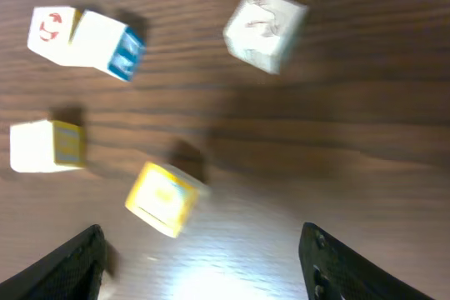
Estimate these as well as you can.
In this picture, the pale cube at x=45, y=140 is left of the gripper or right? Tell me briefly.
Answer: The answer is left.
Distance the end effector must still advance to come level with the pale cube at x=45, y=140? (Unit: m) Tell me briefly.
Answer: About 0.082 meters along the axis.
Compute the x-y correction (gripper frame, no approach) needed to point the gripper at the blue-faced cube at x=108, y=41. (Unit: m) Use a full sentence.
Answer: The offset is 0.054 meters to the left and 0.063 meters up.
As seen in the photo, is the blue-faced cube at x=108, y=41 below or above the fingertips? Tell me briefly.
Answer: In the photo, the blue-faced cube at x=108, y=41 is above the fingertips.
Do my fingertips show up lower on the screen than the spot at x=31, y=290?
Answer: No.
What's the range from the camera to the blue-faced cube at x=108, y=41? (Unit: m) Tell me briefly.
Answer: That's 0.161 meters.
